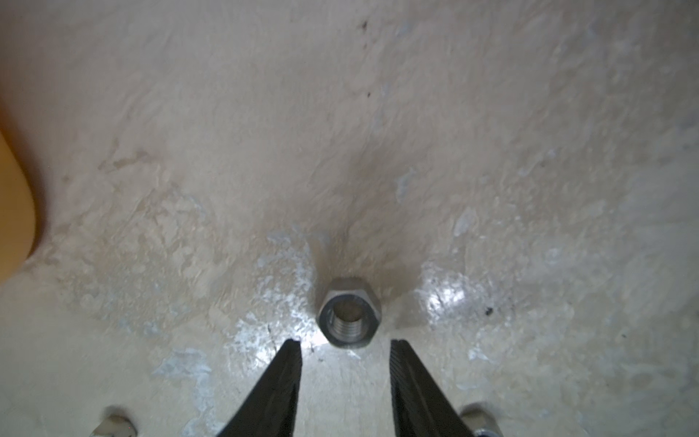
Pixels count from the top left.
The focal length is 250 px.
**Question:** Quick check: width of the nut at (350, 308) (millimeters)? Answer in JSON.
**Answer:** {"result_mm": 24}

